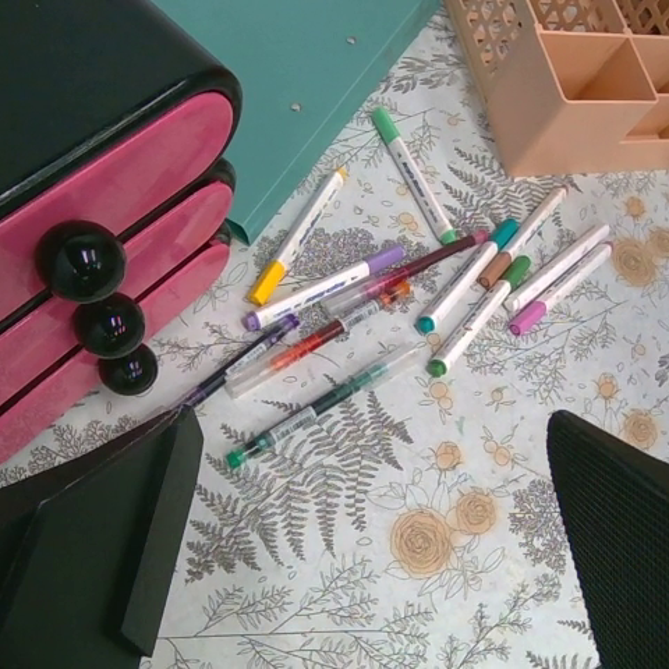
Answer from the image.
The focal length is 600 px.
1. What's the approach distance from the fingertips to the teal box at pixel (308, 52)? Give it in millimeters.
383
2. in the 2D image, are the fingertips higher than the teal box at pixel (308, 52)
no
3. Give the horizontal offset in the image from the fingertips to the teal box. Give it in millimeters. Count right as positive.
-53
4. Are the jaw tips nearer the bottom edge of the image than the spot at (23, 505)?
no
